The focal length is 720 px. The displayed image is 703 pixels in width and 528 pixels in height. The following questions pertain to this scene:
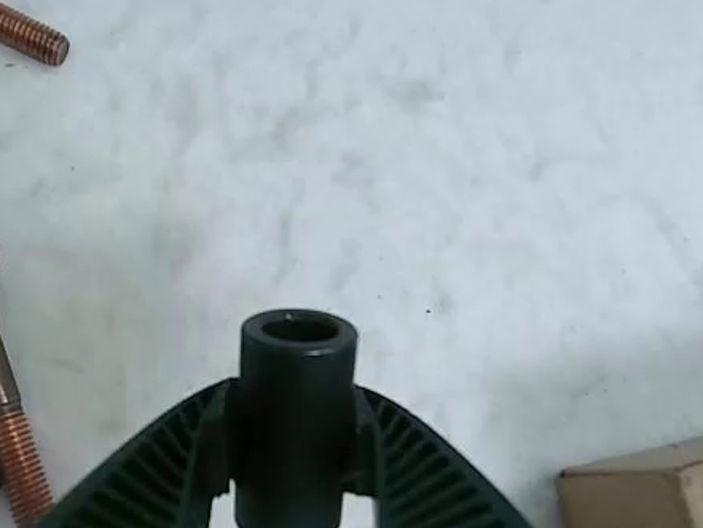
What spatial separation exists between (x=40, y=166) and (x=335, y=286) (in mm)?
87

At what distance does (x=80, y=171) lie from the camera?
0.197m

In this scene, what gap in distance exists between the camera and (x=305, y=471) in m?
0.121

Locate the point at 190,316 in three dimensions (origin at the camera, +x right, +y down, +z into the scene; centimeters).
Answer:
(-4.3, 1.4, 19.0)

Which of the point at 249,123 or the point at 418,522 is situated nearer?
the point at 418,522

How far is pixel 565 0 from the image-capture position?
246 millimetres

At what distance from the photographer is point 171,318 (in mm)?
189

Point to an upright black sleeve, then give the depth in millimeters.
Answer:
(295,445), 119 millimeters

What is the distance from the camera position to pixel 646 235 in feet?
0.738

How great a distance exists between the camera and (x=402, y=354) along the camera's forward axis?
0.198 meters

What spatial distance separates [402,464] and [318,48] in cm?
15.1

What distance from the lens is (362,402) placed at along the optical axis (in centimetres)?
12.6

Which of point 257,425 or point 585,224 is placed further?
point 585,224

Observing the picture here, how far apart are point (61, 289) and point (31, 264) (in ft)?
0.035

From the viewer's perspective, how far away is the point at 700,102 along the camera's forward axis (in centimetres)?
24.4

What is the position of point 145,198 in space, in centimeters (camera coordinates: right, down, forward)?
(-5.7, -1.8, 19.8)

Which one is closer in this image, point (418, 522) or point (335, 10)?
point (418, 522)

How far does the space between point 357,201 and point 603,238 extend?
0.249ft
